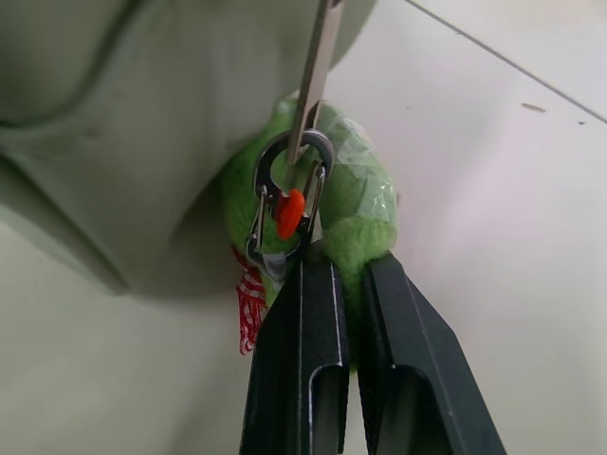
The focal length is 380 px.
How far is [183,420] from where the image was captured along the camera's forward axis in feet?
0.302

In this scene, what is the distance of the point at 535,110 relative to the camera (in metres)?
0.175

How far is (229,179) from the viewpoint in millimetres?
95

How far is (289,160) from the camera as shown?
0.280ft

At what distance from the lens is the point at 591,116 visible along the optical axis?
182 mm

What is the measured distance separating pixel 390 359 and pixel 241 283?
5.8 centimetres

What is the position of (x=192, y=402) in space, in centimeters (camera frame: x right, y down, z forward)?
(-2.7, 4.4, 9.4)

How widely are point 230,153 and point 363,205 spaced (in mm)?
36

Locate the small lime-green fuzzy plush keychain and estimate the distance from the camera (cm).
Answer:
(356, 204), 8.1 cm

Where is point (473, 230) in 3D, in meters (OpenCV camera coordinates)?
(0.063, 0.001, 0.135)

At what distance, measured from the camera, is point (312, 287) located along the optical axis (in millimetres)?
70

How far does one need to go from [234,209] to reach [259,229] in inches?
0.42

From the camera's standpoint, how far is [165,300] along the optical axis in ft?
0.335

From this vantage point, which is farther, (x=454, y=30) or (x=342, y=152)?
(x=454, y=30)

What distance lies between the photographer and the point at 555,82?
187mm

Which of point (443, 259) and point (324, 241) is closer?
point (324, 241)

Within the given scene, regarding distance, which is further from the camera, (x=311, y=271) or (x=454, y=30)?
(x=454, y=30)
